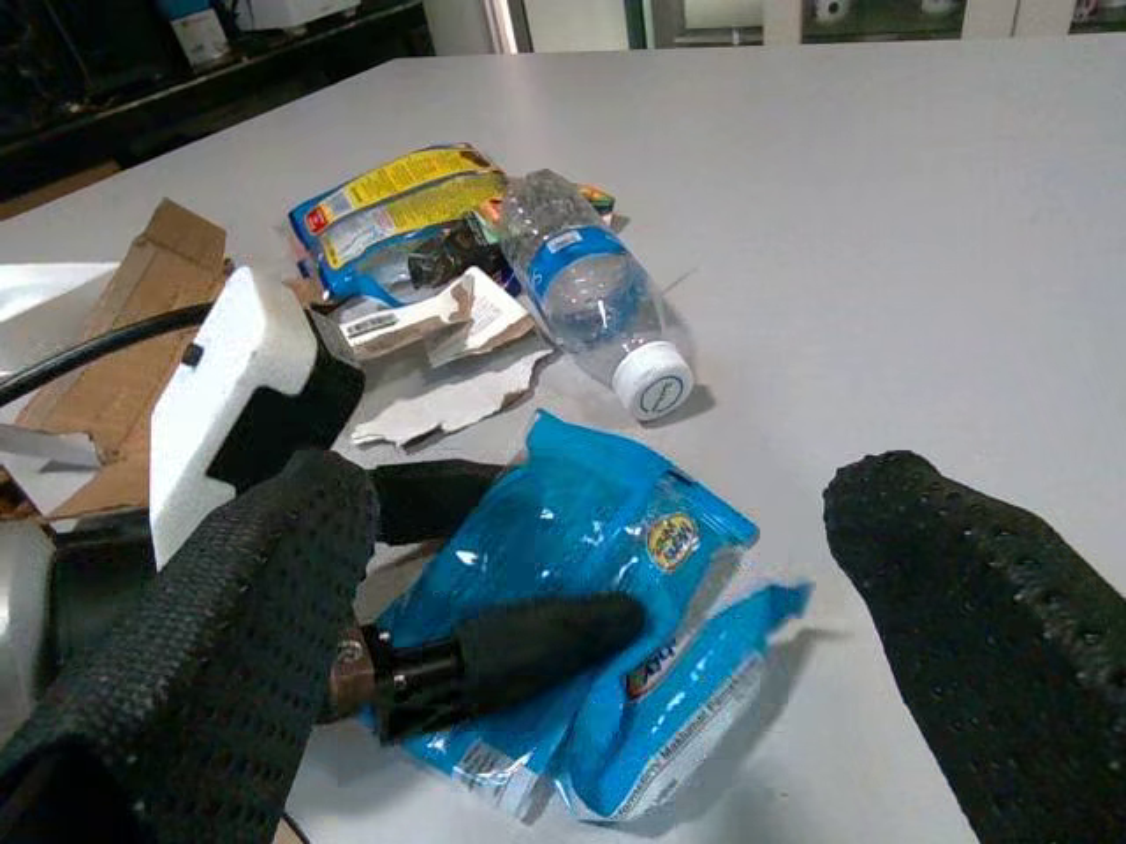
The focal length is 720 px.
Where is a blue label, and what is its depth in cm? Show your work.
Position in the image: (584, 241)
Endpoints: (528, 278), (609, 232)
Span in the image = √((609 - 528)² + (278 - 232)²) = 93 px
Real span ≈ 4.2 cm
Distance from the camera = focal length · real span / span in the image = 720 · 4.2 / 93 = 32.5 cm
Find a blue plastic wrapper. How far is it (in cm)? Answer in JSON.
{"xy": [595, 514], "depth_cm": 21.1}
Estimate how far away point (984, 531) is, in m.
0.073
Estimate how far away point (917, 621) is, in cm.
8.3
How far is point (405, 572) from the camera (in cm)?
25.4
